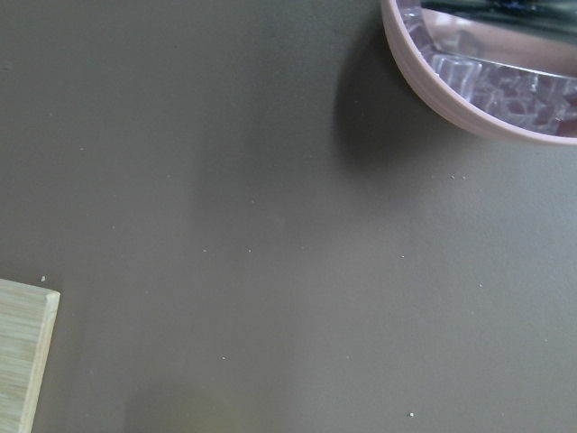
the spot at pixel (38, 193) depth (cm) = 30.7
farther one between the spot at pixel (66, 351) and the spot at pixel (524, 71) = spot at pixel (66, 351)
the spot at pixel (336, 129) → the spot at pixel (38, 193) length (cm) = 22.6
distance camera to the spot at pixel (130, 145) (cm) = 30.9
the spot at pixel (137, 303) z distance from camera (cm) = 30.4
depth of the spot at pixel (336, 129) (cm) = 31.0
